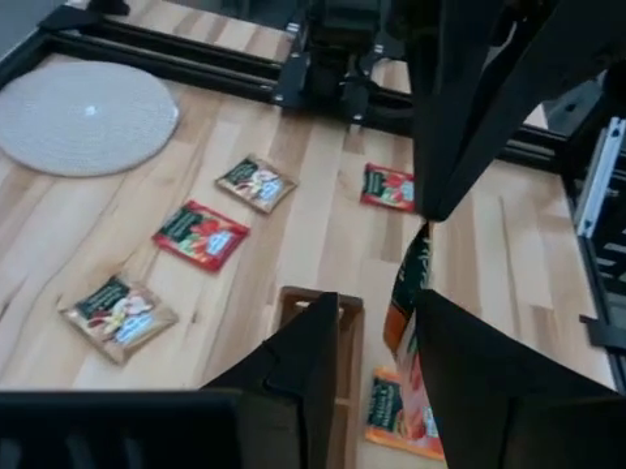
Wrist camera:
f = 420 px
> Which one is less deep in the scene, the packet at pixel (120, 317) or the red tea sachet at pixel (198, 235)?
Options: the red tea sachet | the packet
the packet
